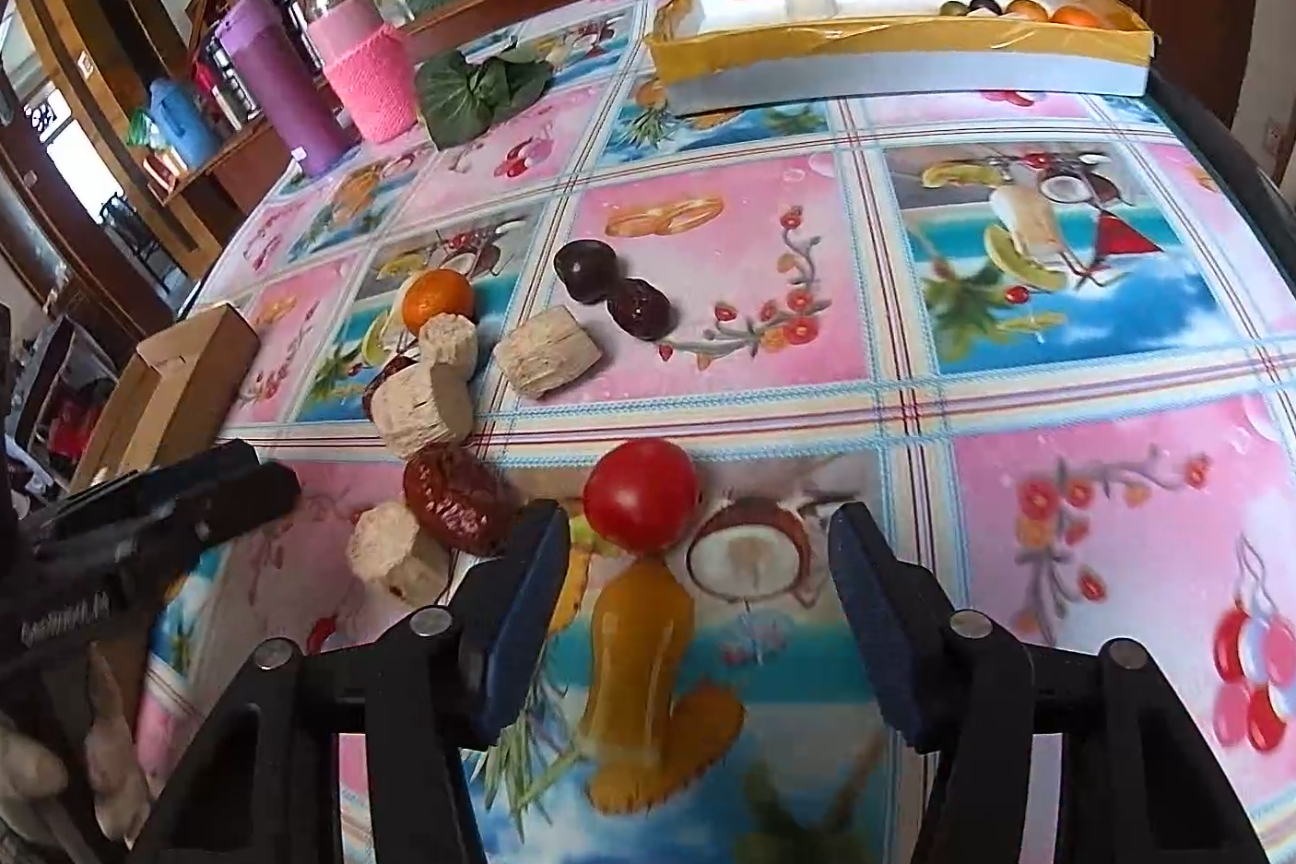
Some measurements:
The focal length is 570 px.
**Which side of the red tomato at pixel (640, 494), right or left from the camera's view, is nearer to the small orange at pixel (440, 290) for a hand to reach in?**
left

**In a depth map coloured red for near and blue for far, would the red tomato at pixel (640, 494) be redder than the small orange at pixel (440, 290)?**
yes

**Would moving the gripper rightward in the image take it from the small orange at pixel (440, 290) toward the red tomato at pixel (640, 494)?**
yes

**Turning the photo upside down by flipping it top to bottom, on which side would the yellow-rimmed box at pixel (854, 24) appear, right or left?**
right

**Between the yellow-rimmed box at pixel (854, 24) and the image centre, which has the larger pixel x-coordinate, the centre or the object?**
the object

